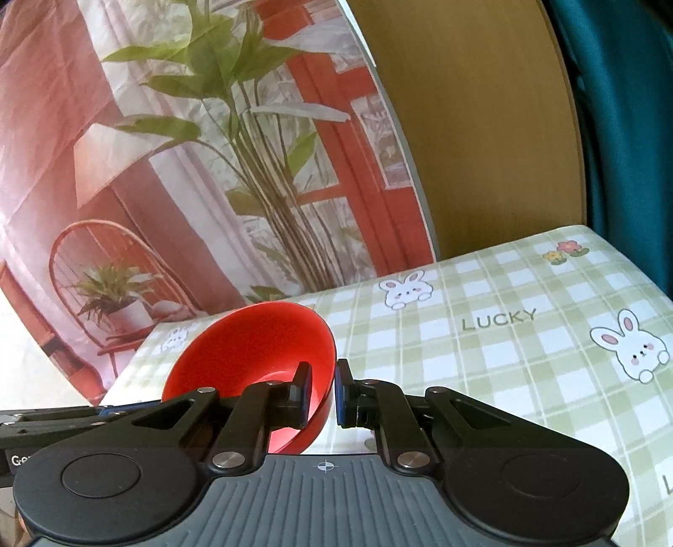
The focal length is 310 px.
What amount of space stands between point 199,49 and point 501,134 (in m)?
0.472

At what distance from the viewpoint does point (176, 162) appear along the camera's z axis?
1.501 ft

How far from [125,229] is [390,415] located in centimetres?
64.2

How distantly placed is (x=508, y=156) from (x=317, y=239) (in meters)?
0.347

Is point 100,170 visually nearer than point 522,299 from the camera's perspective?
No

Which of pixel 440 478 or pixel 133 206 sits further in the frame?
pixel 133 206

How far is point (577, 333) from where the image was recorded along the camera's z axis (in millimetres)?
248

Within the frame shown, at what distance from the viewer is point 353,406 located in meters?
0.096

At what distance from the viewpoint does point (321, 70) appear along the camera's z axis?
36.0 cm

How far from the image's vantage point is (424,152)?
0.418 metres

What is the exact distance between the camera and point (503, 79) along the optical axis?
319mm

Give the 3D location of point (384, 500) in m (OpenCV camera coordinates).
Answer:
(0.011, 0.036, 0.046)

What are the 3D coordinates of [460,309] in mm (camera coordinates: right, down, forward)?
(173, 15, 363)

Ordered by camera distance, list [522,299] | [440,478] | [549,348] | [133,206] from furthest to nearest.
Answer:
[133,206] > [522,299] > [549,348] > [440,478]

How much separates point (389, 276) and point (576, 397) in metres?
0.352

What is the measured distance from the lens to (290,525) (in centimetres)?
4.1

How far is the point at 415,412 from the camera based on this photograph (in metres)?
0.083

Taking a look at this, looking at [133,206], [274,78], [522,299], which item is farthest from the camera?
[133,206]

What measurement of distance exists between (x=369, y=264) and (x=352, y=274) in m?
0.039

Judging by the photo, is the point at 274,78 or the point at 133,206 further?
the point at 133,206

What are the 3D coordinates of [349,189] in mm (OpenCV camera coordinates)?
(44, -164, 465)

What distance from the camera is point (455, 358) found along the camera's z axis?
30.5 centimetres

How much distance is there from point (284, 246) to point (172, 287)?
28.7 centimetres
